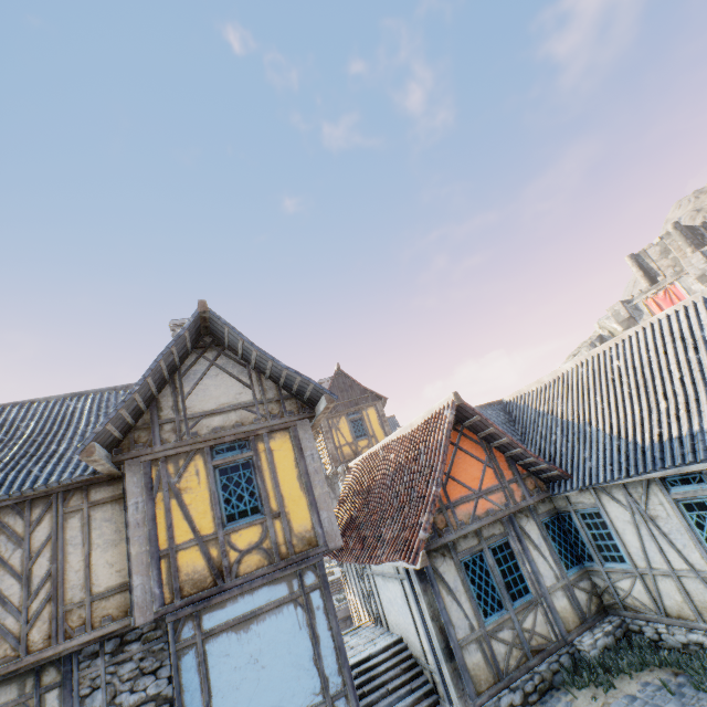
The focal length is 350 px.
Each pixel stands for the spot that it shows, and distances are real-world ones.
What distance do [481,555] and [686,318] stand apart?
7135 millimetres

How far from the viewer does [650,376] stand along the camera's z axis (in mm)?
8070

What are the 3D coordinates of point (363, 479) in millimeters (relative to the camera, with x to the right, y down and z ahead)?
(388, 4680, 13078)

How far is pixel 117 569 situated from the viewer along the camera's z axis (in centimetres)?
728

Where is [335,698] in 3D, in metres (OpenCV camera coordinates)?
(-0.34, 6.44, 6.59)

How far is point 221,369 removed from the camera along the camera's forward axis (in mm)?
8891

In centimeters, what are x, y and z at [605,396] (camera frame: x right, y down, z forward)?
(643, 108, 900)

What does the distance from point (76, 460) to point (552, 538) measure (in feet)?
38.4

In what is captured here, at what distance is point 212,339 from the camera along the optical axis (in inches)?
361

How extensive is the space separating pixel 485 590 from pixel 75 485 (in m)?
9.44

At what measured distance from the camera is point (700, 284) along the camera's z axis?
31.4 m

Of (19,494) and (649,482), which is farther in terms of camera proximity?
(649,482)

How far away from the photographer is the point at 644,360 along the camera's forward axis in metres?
8.45

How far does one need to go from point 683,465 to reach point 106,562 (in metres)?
11.5

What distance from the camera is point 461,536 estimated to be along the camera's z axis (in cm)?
796

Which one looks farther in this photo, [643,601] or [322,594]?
[643,601]

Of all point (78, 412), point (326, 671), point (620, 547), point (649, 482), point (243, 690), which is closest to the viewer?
point (243, 690)

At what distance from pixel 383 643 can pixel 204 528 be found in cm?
545

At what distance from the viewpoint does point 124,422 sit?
7.27 metres

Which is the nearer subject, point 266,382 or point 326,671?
point 326,671

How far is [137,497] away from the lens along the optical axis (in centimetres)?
721

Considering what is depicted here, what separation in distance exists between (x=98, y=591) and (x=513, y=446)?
9.61 m

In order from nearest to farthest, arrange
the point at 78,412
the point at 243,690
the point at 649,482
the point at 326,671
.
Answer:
the point at 243,690 < the point at 326,671 < the point at 649,482 < the point at 78,412
